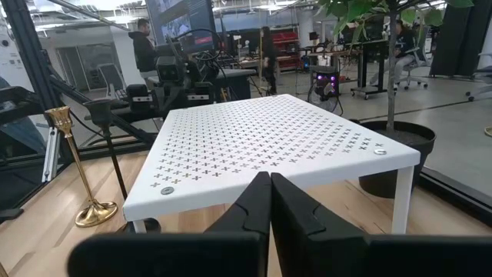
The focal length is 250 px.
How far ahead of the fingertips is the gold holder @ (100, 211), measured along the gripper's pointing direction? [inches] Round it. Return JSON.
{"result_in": 10}
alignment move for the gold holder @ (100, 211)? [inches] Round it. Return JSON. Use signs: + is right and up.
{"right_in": -10, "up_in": -8}
